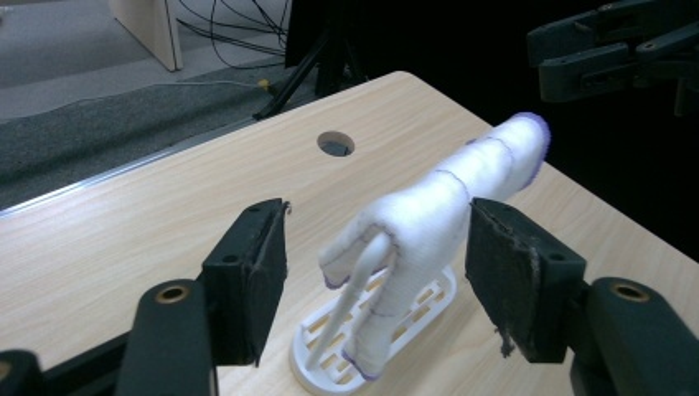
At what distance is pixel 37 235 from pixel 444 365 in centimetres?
36.3

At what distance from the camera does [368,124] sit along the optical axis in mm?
502

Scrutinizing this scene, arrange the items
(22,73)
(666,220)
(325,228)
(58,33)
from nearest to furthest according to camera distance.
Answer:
(325,228)
(666,220)
(22,73)
(58,33)

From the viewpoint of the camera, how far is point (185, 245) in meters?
0.324

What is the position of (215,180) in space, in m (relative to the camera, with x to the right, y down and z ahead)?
(-0.143, -0.019, 0.381)

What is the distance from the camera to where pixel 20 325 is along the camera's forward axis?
256 mm

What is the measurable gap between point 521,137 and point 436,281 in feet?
0.627

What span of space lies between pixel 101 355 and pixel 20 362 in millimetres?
12

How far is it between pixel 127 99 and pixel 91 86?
0.149 meters

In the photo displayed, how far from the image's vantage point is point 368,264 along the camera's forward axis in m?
0.140

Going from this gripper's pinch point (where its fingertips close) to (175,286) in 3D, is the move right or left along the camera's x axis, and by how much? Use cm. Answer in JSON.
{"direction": "left", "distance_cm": 4.3}

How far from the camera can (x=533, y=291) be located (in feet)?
0.225

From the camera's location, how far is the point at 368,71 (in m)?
1.441

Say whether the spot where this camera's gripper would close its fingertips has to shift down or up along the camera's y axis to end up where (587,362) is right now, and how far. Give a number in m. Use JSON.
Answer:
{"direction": "down", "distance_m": 0.022}

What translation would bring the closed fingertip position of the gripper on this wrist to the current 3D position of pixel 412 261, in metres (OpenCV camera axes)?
(0.015, 0.017, 0.024)

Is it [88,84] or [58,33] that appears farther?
[58,33]

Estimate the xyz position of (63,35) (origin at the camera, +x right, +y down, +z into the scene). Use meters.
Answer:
(-1.230, -0.700, 1.526)

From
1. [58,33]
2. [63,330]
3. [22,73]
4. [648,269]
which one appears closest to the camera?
[63,330]

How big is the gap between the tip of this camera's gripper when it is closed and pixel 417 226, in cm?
2.8

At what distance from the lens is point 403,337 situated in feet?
0.937

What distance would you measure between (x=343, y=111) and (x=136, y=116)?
112.1 cm

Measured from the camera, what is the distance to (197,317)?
6.1 centimetres

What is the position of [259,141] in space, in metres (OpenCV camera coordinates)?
(-0.109, -0.070, 0.435)

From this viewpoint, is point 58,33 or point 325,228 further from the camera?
point 58,33

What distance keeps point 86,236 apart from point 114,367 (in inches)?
12.21

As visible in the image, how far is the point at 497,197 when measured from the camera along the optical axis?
0.175m

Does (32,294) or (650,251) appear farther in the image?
(650,251)
